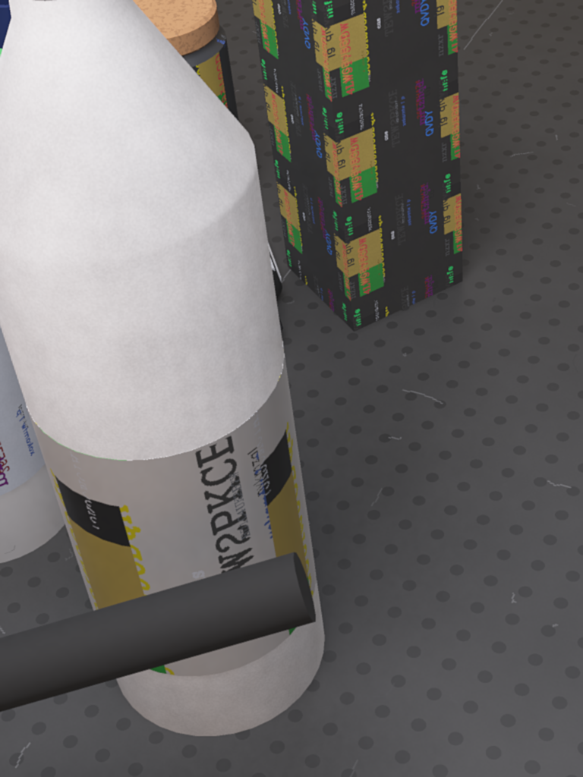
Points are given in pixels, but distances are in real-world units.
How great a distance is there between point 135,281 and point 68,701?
0.235 meters

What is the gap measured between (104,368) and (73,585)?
218 mm

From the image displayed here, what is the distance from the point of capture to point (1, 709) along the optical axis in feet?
1.330

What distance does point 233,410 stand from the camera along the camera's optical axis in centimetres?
41.9

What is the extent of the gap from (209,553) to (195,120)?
0.152 meters

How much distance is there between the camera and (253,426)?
0.430m

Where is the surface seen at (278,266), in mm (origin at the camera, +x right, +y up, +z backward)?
(-7, 67, -739)

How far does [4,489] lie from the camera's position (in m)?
0.575

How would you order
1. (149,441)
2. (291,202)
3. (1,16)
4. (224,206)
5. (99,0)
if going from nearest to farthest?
(99,0) → (224,206) → (149,441) → (291,202) → (1,16)

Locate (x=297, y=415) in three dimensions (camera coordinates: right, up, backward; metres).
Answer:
(0.003, -0.013, -0.651)

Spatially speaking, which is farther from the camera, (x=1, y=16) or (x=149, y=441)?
(x=1, y=16)

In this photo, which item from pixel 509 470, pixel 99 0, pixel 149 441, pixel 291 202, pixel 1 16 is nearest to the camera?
pixel 99 0

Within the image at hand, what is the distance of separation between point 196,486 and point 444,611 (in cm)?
16.8

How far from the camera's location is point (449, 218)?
68.0 cm

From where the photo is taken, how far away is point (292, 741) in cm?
51.8

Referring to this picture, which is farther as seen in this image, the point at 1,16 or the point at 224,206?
the point at 1,16

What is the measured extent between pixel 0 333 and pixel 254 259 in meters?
0.172

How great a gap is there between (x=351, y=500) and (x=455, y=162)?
17.8 centimetres

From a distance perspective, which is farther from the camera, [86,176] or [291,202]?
[291,202]

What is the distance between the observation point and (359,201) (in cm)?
64.2

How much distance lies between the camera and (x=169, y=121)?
0.366 metres

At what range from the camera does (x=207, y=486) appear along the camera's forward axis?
43.2 cm

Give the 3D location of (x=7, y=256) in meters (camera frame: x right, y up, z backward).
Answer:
(-0.079, 0.037, -0.375)
